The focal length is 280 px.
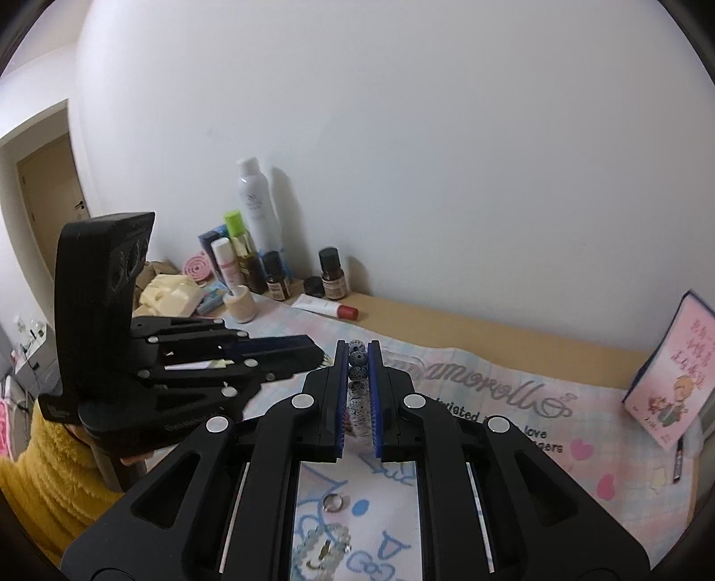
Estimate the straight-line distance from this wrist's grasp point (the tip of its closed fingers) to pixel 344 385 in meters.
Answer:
0.04

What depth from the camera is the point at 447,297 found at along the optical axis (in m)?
0.39

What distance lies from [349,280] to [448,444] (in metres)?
0.42

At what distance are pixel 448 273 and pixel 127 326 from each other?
369 millimetres

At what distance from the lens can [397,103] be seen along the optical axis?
282 mm

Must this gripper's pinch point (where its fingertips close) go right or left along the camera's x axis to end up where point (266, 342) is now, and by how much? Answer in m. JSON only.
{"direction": "left", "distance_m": 0.059}

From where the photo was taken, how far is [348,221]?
1.356 feet

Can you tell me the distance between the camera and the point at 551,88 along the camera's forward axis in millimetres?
179

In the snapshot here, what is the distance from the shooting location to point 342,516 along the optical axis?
0.18m

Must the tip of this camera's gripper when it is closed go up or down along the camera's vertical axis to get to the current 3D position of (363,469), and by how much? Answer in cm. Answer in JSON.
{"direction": "down", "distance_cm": 14.1}

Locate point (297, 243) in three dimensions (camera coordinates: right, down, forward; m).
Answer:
(-0.106, -0.072, 0.492)

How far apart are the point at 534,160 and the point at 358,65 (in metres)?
0.24

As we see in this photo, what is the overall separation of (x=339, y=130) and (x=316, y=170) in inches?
2.95

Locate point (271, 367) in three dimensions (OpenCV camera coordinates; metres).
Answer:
(-0.047, 0.047, 0.144)

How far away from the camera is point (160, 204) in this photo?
72.3cm

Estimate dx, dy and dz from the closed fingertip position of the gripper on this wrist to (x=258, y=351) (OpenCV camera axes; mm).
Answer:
(-64, 7, 35)

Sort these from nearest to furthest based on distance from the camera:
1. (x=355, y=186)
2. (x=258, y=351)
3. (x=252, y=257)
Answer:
(x=258, y=351) < (x=355, y=186) < (x=252, y=257)

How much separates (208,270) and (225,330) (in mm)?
465

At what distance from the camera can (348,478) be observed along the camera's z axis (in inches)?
8.34

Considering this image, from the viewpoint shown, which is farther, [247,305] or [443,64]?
[247,305]

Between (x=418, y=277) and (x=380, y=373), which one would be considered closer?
(x=380, y=373)

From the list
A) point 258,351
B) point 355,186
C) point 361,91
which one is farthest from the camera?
point 355,186

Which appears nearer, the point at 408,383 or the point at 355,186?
the point at 408,383

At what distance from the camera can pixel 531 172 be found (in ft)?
0.81

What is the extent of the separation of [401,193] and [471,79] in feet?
0.58

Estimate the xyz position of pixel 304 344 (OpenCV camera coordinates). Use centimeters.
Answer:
(-3.4, 4.0, 17.8)

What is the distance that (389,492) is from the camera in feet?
0.63
